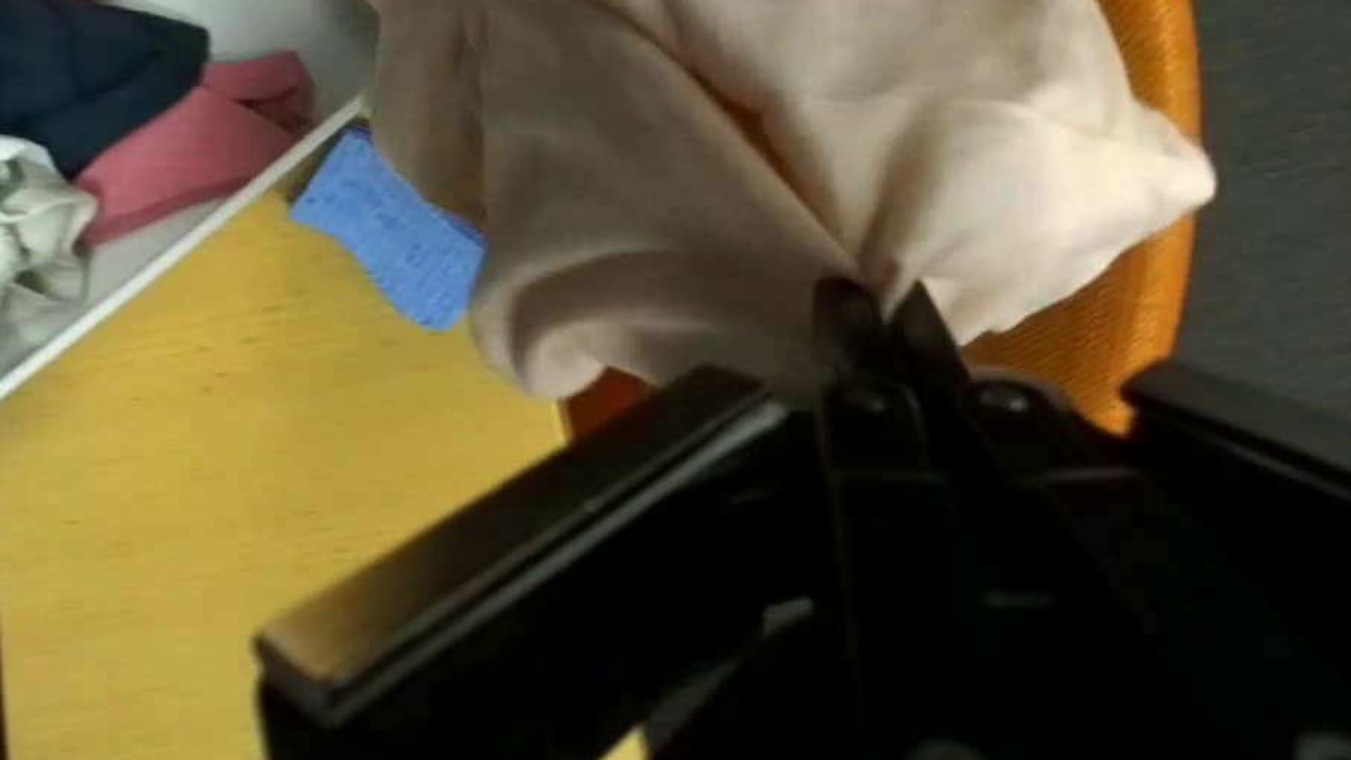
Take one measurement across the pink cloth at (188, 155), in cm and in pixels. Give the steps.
Physical span ≈ 14.6 cm
Edge pixels: (84, 243), (301, 62)
Span in pixels = sqrt((301 - 84)^2 + (243 - 62)^2) = 283 px
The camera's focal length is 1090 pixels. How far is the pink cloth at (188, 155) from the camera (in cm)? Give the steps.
Depth = focal length * physical span / span in pixels = 1090 * 14.6 / 283 = 56.2 cm
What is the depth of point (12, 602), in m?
0.674
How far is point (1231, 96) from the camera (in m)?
1.407
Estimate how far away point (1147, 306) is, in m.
0.574
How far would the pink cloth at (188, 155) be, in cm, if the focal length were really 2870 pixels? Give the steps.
Depth = focal length * physical span / span in pixels = 2870 * 14.6 / 283 = 148.1 cm
